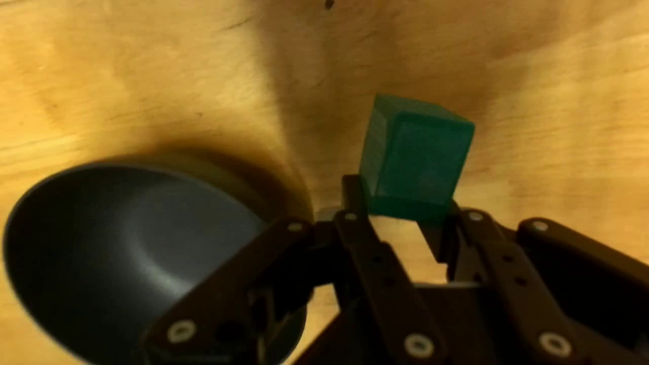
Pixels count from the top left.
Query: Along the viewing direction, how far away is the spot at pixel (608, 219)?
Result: 0.230m.
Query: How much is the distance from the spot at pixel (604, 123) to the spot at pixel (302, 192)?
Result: 0.177m.
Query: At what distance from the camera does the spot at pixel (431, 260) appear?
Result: 0.251m.
